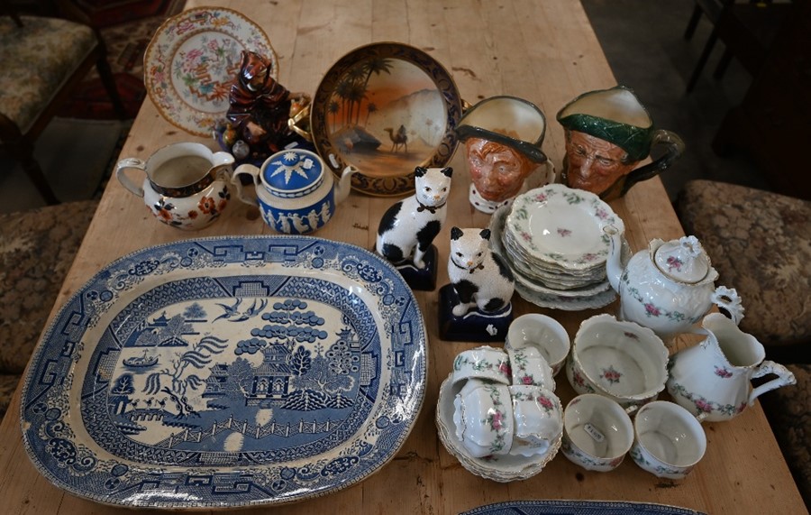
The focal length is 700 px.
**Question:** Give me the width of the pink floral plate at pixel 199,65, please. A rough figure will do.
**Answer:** Best guess: 191 millimetres.

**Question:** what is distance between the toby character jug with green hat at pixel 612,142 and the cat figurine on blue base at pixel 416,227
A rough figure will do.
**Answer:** Estimated: 289 millimetres.

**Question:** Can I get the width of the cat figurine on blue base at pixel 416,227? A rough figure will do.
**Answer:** My estimate is 74 millimetres.

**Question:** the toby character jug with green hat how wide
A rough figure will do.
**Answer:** roughly 172 millimetres

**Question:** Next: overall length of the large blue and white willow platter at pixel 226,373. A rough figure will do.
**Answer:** Around 492 millimetres long.

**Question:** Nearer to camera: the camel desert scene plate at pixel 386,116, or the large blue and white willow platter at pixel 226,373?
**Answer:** the large blue and white willow platter

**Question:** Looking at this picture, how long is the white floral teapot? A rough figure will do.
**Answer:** Roughly 165 millimetres.

